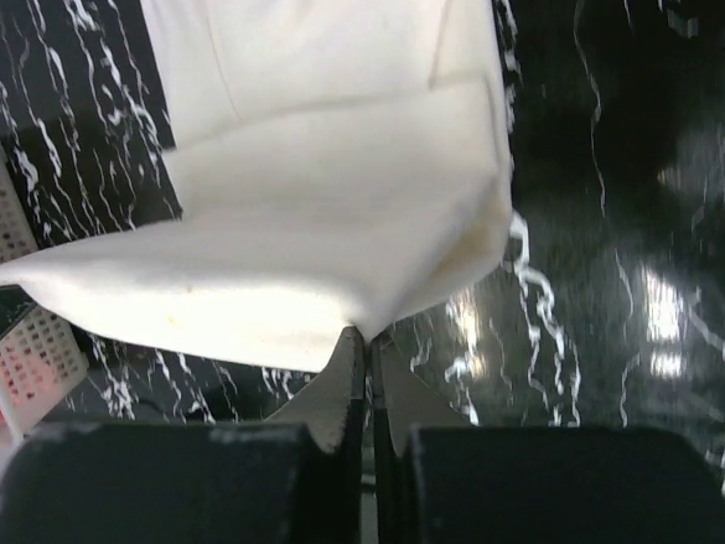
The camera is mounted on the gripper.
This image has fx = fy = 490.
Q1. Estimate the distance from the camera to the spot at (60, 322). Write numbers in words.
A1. fifty-four centimetres

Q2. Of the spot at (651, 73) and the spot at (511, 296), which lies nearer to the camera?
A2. the spot at (651, 73)

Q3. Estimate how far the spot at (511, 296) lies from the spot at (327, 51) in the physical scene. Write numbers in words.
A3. nineteen centimetres

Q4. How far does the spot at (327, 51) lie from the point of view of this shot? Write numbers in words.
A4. thirty centimetres

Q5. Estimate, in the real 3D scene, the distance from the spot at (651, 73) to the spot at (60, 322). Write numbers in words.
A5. fifty-eight centimetres

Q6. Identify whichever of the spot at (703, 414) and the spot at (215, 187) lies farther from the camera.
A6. the spot at (215, 187)

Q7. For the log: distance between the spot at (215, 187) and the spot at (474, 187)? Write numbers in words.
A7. twenty-one centimetres

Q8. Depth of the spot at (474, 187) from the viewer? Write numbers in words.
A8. twenty-seven centimetres

